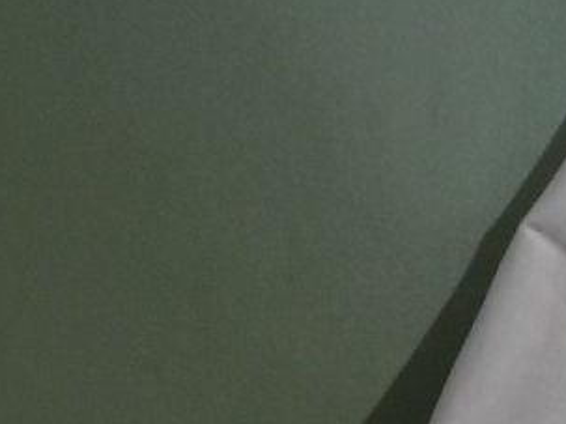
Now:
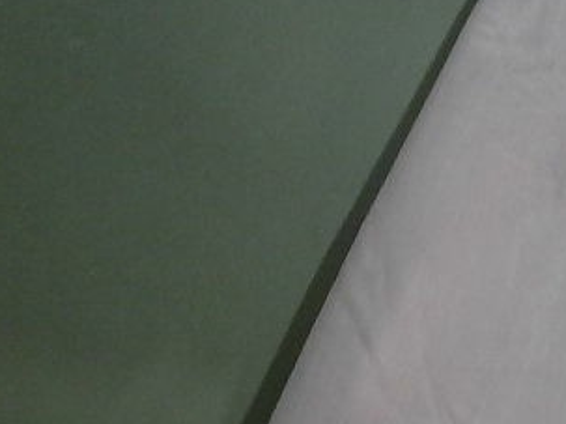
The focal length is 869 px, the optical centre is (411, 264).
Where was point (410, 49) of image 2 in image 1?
out of view
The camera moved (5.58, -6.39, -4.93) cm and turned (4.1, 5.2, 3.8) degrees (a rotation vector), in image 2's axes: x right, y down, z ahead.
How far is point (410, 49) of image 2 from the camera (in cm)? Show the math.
In image 1: out of view, so can't triangulate
Depth by eye ~ 26.3 cm
